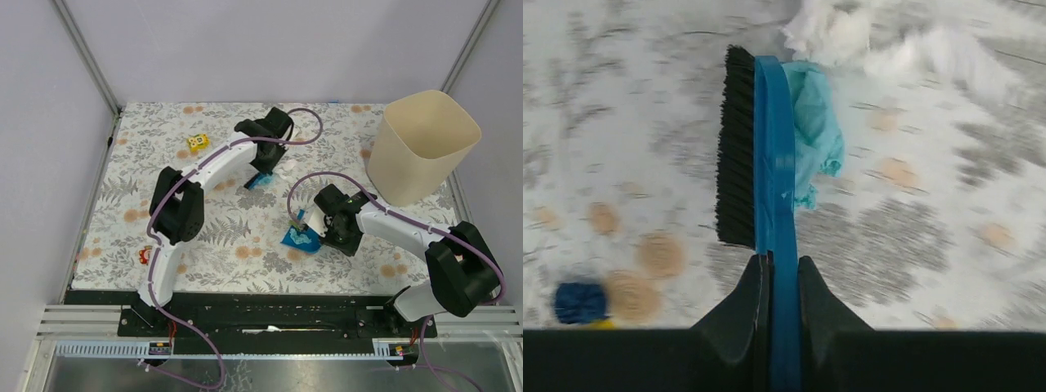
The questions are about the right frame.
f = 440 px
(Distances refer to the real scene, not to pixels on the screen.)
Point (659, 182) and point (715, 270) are 0.059 m apart.
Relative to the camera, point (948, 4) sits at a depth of 0.176 m.
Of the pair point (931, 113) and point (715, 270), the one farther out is point (715, 270).
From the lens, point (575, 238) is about 0.262 m away.
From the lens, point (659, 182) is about 0.235 m away.
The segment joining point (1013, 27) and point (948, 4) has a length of 0.028 m.
